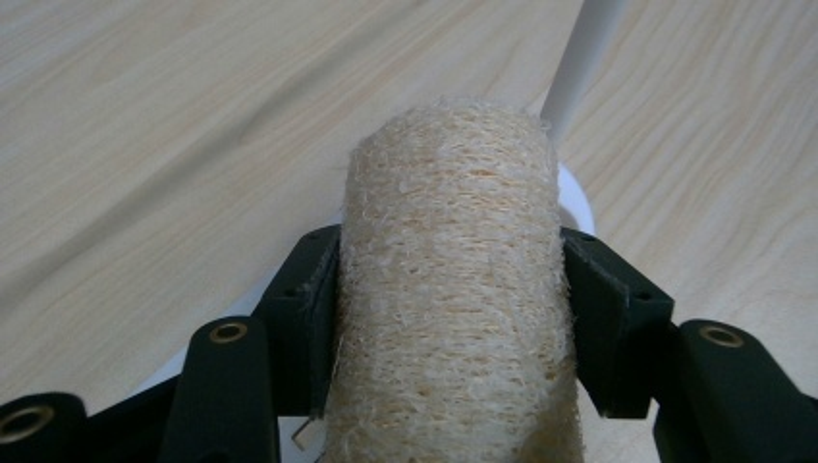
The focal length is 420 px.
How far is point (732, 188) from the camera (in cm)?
14.5
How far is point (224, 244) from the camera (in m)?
0.138
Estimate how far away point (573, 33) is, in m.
0.086
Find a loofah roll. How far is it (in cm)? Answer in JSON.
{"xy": [452, 390], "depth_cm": 5.6}
